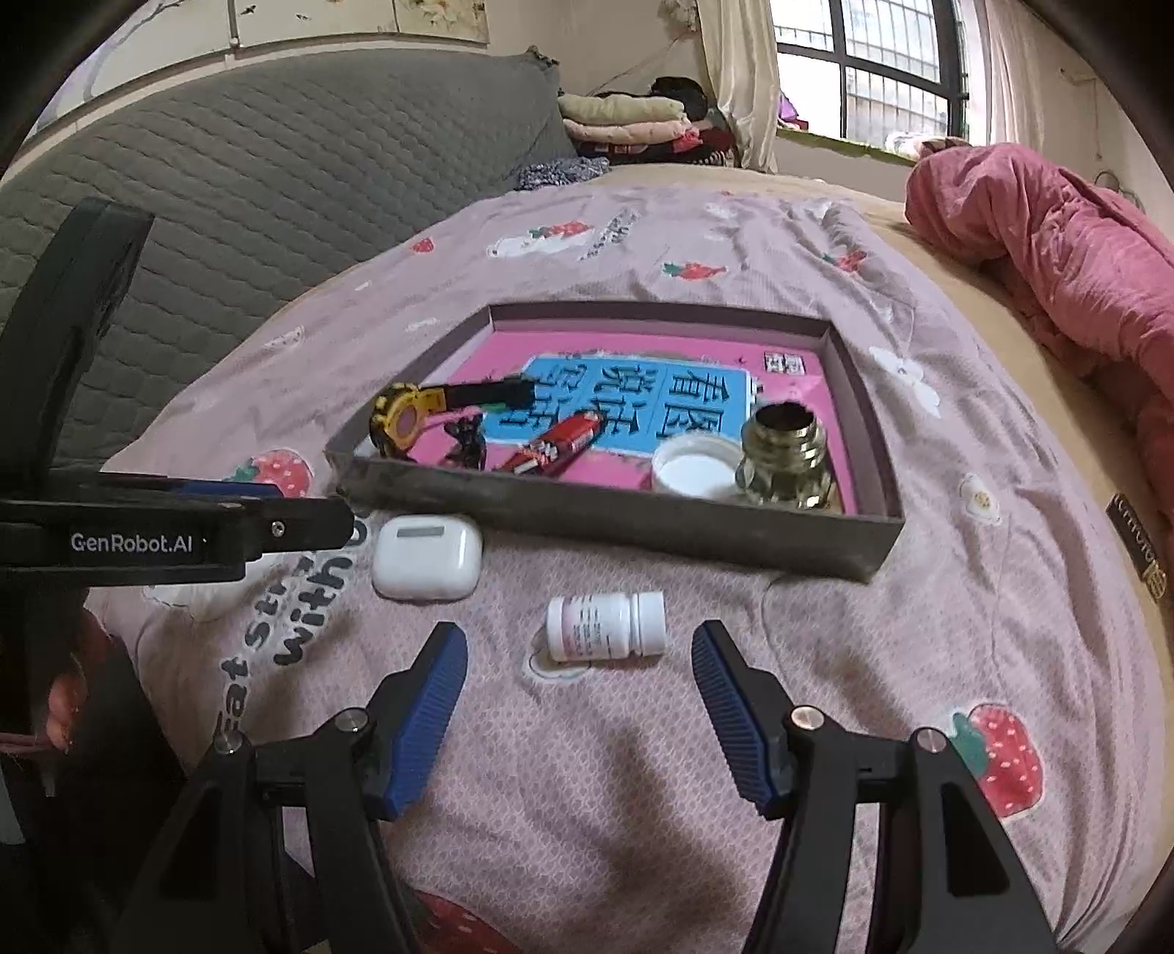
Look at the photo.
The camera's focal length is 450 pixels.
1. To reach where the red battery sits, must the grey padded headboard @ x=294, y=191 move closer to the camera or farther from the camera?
Closer
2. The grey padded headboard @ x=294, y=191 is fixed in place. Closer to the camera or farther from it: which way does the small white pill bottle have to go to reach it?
Farther
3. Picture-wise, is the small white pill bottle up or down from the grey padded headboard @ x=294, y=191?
Down
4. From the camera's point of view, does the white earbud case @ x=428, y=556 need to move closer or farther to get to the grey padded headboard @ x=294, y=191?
Farther
